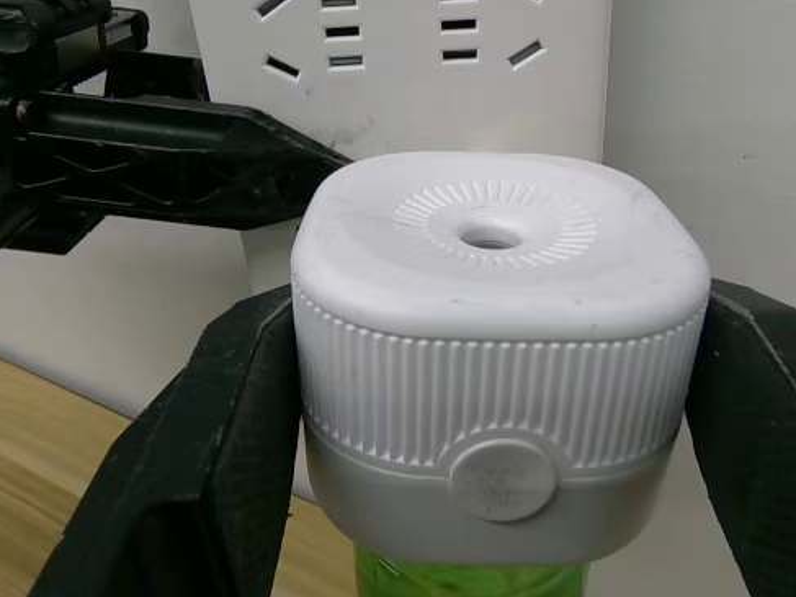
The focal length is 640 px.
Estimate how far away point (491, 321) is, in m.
0.071
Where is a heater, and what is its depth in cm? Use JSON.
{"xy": [500, 347], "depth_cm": 7.1}
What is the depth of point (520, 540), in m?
0.081
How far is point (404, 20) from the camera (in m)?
0.128
